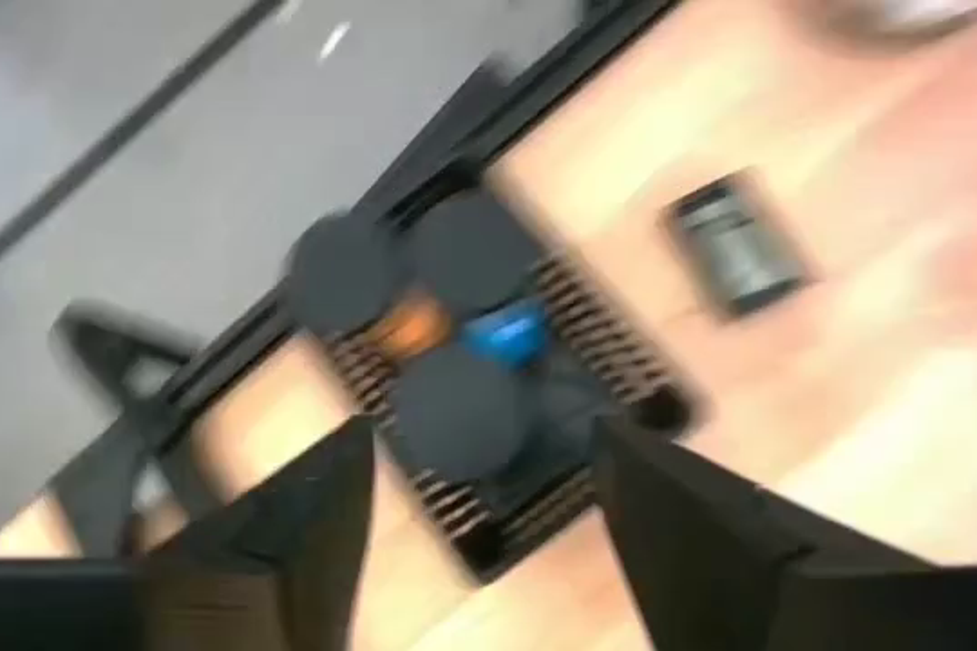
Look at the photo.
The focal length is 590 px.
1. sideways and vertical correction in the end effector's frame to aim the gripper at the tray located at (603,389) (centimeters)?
5.9 right, then 4.5 down
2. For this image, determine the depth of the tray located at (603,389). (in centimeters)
23.0
